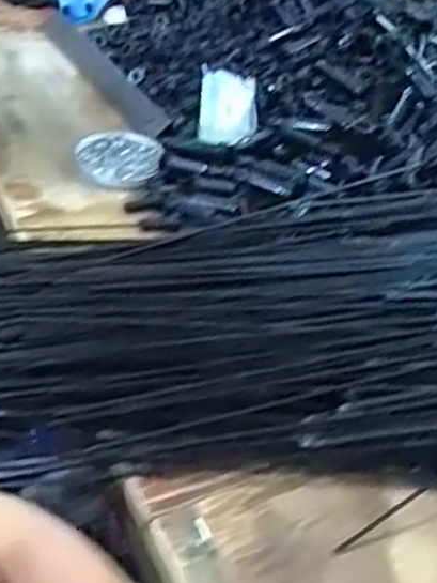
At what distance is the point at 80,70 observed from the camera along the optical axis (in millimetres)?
870

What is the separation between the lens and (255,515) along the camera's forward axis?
46.9 centimetres

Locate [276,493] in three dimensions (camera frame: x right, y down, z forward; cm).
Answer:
(3.6, 12.5, 48.3)

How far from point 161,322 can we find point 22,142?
31.6cm

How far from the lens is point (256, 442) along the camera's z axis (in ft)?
1.56

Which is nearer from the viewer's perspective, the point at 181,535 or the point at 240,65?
the point at 181,535

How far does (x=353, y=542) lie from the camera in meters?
0.46

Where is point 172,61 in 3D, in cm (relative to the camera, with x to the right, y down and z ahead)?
(-5.7, -28.5, 88.1)

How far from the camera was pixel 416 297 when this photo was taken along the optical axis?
540mm

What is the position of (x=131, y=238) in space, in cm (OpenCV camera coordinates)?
(-7.5, -4.7, 63.3)

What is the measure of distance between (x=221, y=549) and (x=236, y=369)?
106mm

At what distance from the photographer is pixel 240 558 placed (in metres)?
0.45

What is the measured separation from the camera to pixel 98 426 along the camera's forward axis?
0.47 m

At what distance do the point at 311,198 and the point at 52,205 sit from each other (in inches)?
9.48

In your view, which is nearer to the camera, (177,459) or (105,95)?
(177,459)

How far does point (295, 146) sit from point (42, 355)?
37.8 cm

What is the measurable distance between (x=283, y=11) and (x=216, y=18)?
0.312 feet

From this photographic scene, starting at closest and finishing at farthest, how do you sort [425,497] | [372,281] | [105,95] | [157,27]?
[425,497] → [372,281] → [105,95] → [157,27]

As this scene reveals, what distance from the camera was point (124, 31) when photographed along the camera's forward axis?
0.92 m

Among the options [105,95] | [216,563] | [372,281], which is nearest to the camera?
[216,563]

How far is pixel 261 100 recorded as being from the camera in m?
0.81

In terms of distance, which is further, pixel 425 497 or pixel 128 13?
pixel 128 13

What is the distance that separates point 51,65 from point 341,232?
445 mm
